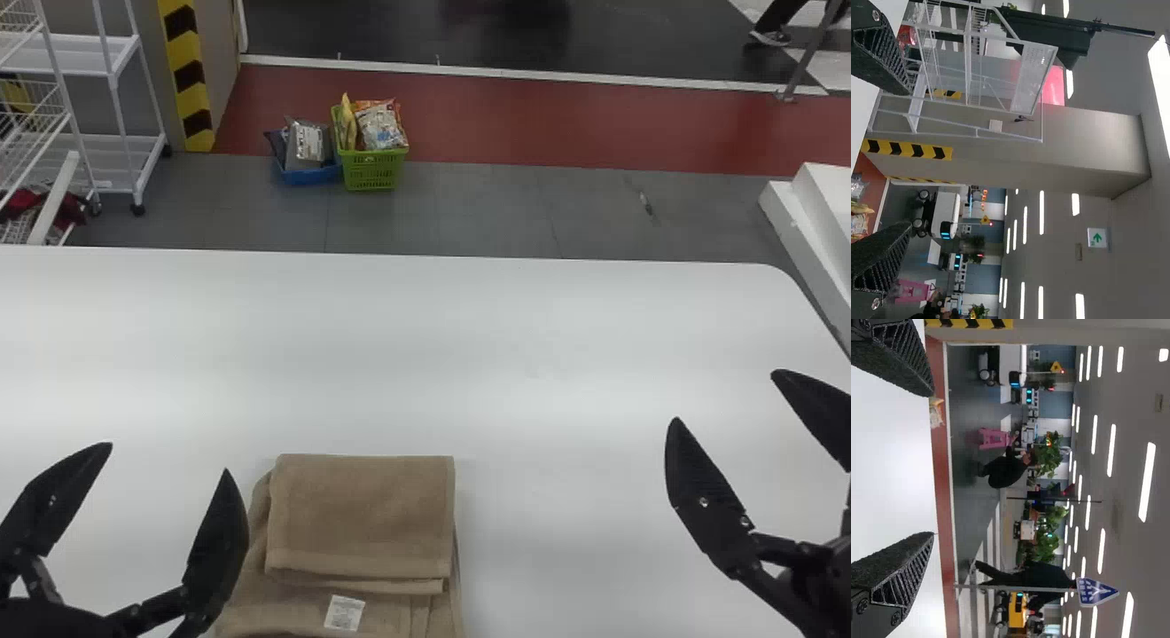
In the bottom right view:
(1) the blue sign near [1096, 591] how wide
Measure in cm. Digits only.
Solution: 48.3
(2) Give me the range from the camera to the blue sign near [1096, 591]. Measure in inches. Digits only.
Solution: 134.2
